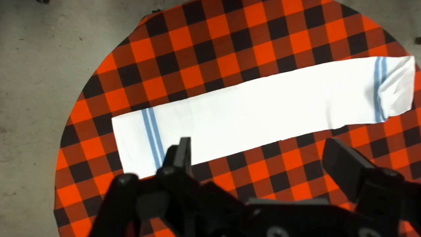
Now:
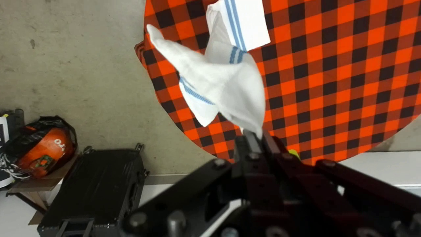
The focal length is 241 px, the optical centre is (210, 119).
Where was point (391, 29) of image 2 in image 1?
hidden
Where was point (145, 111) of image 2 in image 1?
out of view
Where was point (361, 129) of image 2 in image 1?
out of view
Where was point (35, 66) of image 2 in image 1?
out of view
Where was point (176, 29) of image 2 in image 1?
[95, 182]
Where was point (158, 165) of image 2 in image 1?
out of view
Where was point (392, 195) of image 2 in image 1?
on the gripper
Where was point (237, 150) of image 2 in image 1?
on the gripper
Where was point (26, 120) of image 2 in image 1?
out of view
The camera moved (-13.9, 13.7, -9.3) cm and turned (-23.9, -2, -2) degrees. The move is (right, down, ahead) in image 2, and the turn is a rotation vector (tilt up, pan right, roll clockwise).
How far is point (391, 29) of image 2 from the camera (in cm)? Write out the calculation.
In image 1: hidden, so can't triangulate
Estimated depth ≈ 63.1 cm
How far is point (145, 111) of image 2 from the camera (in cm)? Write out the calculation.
In image 1: out of view, so can't triangulate
Estimated depth ≈ 157.4 cm
